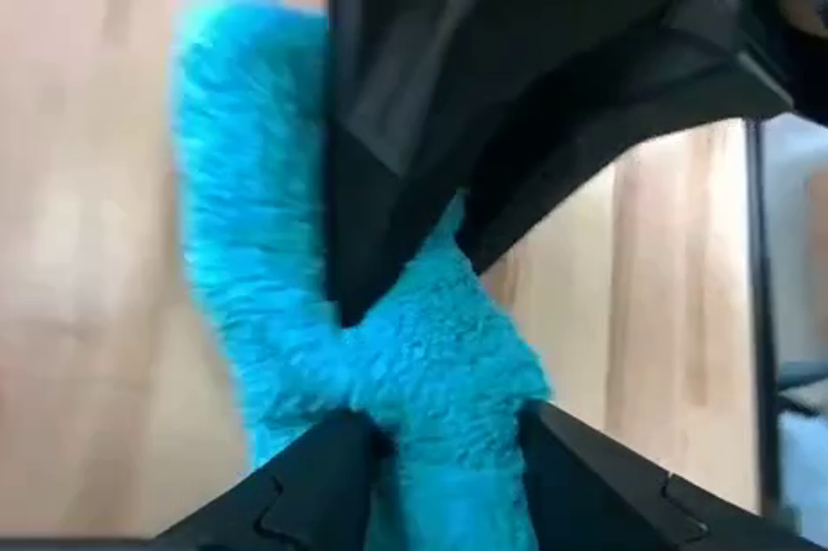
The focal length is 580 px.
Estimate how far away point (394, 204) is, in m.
0.094
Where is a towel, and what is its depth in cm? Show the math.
Position in the image: (431, 367)
Endpoints: (233, 375), (482, 290)
Span in the image = √((482 − 233)² + (375 − 290)²) = 263 px
Physical span ≈ 4.9 cm
Depth = focal length × physical span ÷ span in the image = 580 × 4.9 ÷ 263 = 10.8 cm
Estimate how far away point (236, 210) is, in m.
0.105
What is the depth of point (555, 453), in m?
0.087
